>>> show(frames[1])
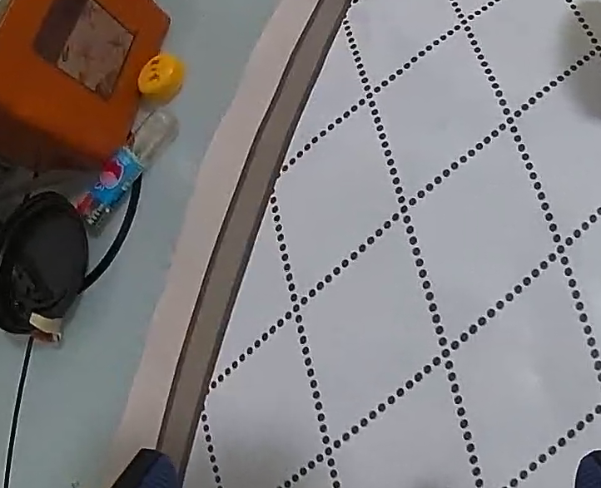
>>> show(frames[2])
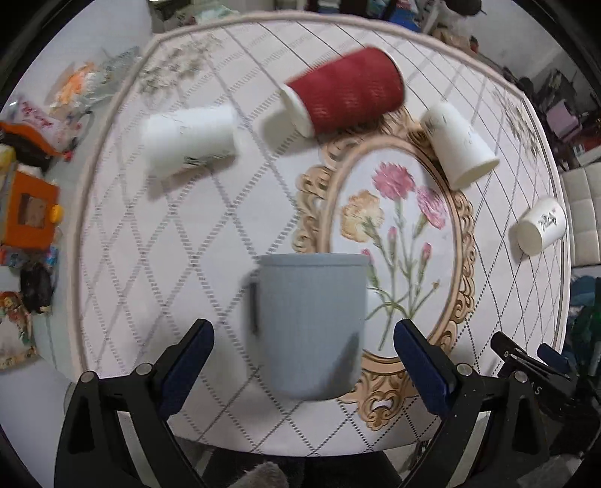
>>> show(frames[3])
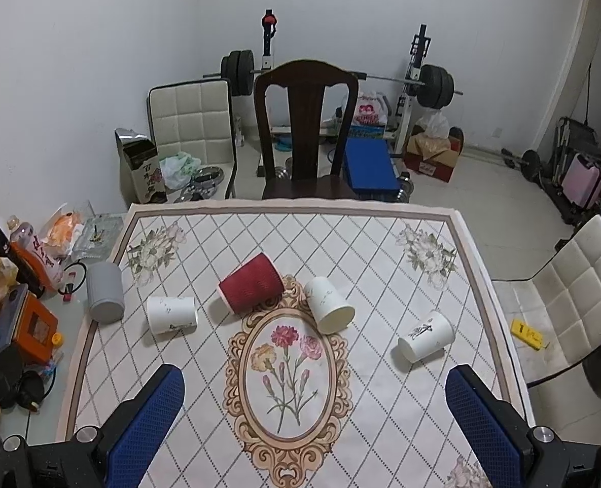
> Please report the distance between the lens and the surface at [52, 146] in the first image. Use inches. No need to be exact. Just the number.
11
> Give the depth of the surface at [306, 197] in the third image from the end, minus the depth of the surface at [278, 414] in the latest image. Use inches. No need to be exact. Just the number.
-8
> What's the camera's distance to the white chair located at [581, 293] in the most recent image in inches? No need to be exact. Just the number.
29
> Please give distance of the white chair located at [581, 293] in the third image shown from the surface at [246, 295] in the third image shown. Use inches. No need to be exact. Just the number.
43
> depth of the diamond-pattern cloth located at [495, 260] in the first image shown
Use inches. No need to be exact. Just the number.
8
